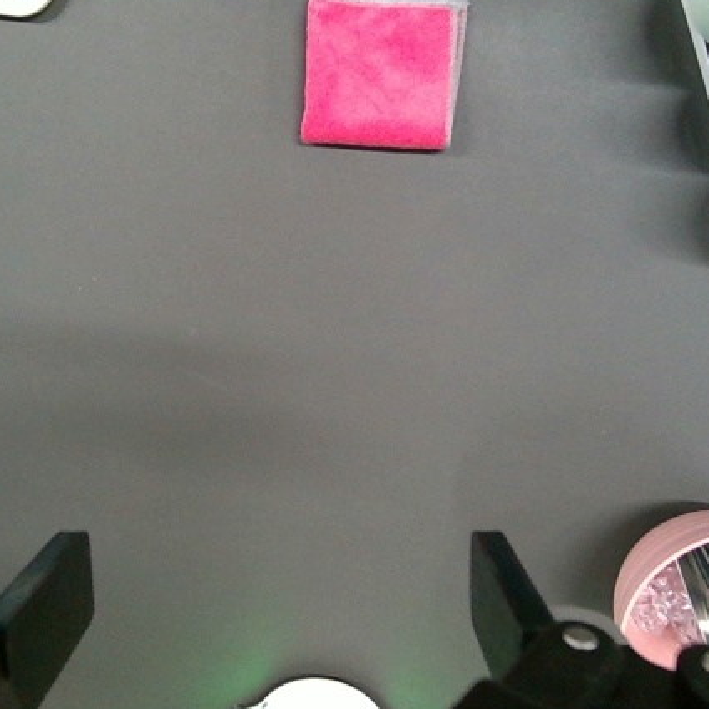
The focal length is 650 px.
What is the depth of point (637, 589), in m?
0.515
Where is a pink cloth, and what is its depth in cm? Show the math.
Position in the image: (382, 56)
Endpoints: (306, 64), (458, 72)
Span in the image = sqrt((458 - 306)**2 + (72 - 64)**2) = 152 px
Actual span ~ 12.0 cm
Distance = focal length * actual span / span in the image = 650 * 12.0 / 152 = 51.3 cm
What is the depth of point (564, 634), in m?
0.105
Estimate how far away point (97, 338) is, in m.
0.604
